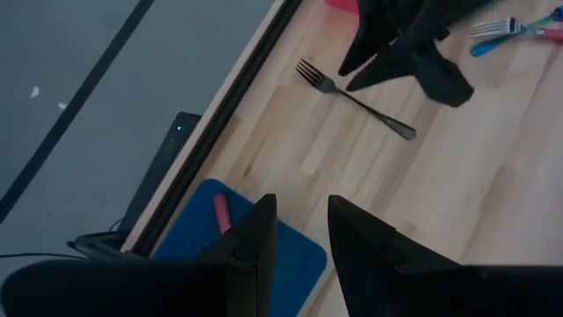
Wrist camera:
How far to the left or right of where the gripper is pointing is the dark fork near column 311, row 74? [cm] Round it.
From here, 3 cm right.

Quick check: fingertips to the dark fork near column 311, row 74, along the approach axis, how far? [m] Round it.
0.37 m.

